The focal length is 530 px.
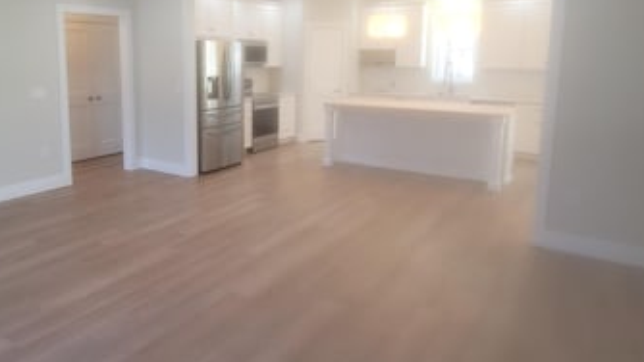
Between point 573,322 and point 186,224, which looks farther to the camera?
point 186,224

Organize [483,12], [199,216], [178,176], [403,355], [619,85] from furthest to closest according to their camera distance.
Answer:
1. [483,12]
2. [178,176]
3. [199,216]
4. [619,85]
5. [403,355]

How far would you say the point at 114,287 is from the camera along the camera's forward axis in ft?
11.5

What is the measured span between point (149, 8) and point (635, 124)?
17.6 ft

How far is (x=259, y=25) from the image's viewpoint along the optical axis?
8.46 m

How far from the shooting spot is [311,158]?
26.5ft

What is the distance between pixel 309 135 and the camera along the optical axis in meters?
9.57

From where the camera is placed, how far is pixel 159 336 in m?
2.98

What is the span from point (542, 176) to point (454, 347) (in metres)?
2.12

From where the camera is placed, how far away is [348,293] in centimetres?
366

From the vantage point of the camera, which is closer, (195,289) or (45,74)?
(195,289)

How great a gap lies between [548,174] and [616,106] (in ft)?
2.30

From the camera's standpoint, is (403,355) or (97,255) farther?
(97,255)

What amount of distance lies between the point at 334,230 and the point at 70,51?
4980 mm

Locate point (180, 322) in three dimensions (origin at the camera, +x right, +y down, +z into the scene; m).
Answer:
(-0.86, 0.84, 3.13)

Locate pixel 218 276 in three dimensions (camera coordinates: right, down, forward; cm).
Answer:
(-76, 68, 378)

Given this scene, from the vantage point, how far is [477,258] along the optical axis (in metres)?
4.43

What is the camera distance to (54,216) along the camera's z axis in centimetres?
489

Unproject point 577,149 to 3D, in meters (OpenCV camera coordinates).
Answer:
(1.96, -0.28, 4.52)

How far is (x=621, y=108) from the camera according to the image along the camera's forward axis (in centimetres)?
432

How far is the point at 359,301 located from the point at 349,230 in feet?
4.58

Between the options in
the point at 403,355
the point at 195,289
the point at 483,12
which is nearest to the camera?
the point at 403,355

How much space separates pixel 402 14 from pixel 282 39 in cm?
206
